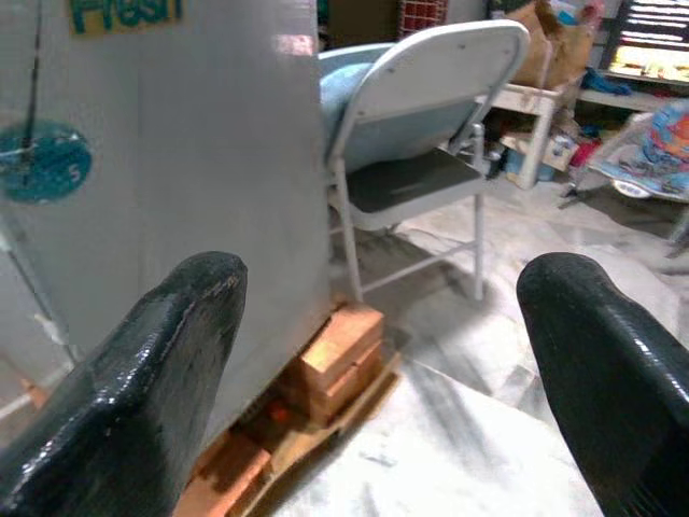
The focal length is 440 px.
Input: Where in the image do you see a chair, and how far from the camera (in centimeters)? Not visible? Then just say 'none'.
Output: (420, 129), 96.2cm
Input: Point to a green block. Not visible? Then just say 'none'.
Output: none
